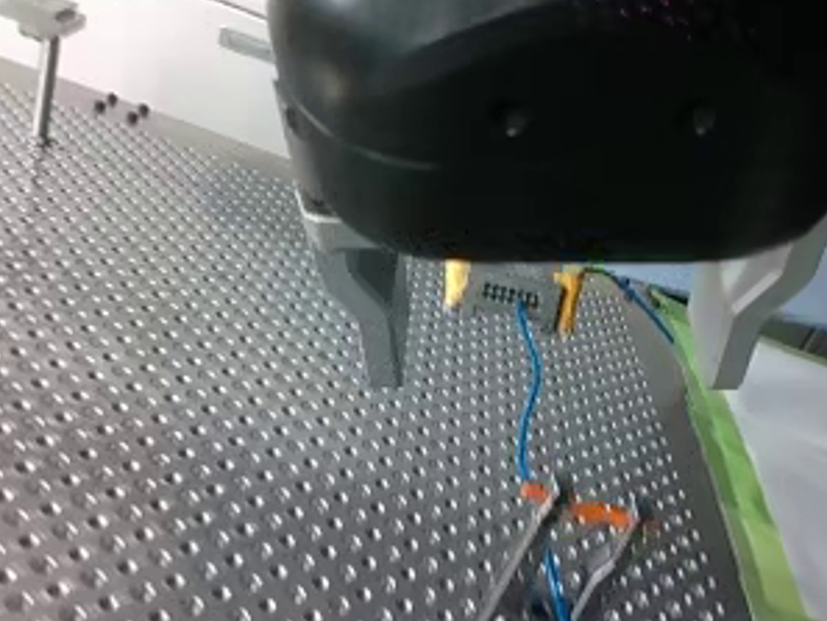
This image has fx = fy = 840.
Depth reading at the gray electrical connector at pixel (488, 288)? 39.7 cm
